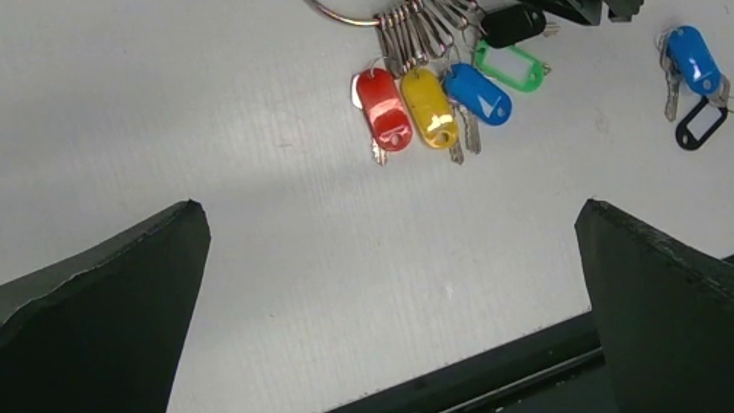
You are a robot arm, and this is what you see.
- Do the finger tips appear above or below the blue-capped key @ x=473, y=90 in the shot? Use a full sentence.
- In the shot, the finger tips are below the blue-capped key @ x=473, y=90.
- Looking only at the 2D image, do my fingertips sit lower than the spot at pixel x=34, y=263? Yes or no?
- No.
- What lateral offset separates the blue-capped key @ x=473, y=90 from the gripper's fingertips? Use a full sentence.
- The side-to-side move that centers the gripper on the blue-capped key @ x=473, y=90 is 42 mm to the right.
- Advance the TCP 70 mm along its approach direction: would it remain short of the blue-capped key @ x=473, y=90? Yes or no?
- Yes
